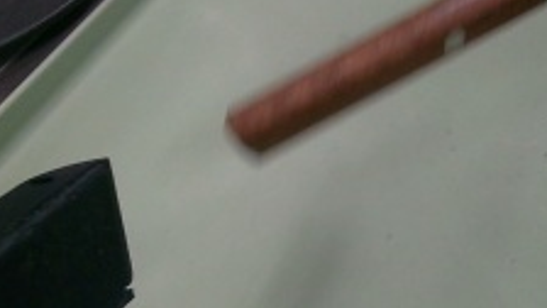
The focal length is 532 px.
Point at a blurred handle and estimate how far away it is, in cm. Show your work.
Position in the image: (408, 40)
Opposite edges: (398, 17), (425, 67)
Size in pixels = sqrt((425 - 398)**2 + (67 - 17)**2) = 57 px
Physical size ~ 1.4 cm
Distance = focal length * physical size / size in pixels = 532 * 1.4 / 57 = 13.1 cm
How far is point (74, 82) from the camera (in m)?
0.21
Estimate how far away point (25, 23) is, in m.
0.21
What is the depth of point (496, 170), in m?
0.23
